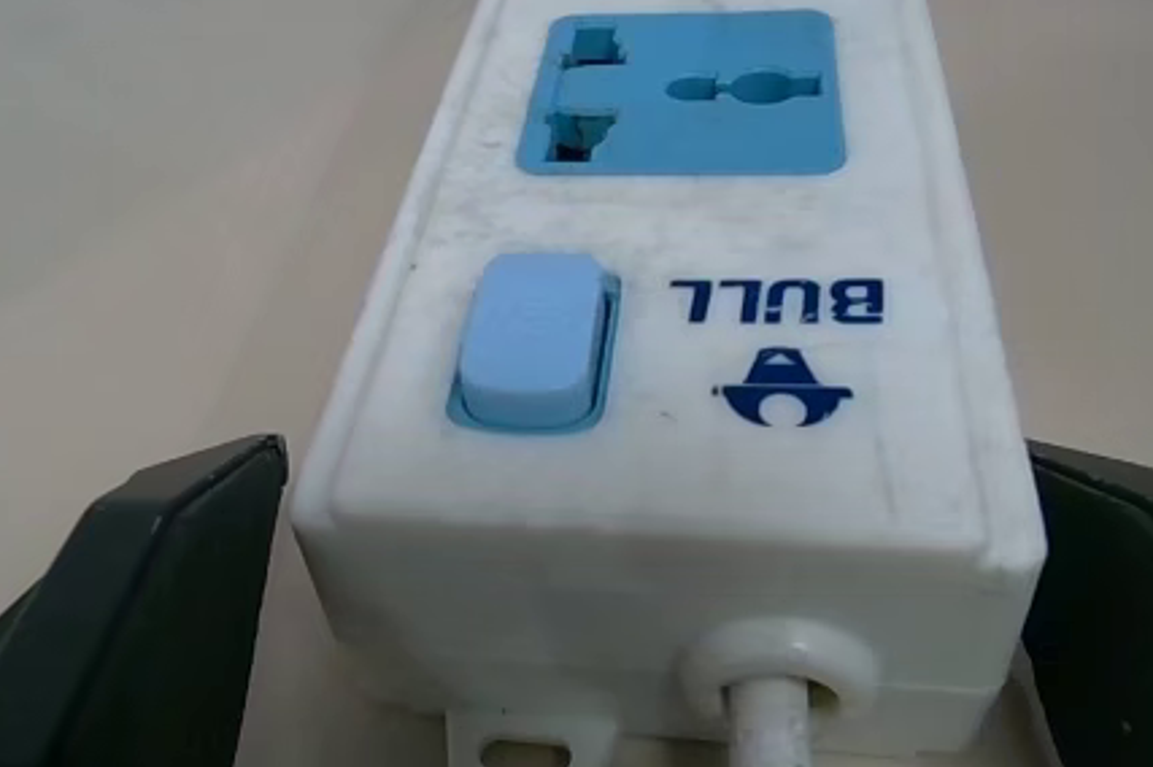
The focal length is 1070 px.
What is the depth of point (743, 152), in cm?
10.4
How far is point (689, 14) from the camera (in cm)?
12.3
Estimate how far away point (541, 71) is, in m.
0.119
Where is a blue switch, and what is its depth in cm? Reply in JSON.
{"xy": [535, 341], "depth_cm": 8.5}
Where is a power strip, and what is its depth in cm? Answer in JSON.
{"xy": [668, 438], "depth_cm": 8.1}
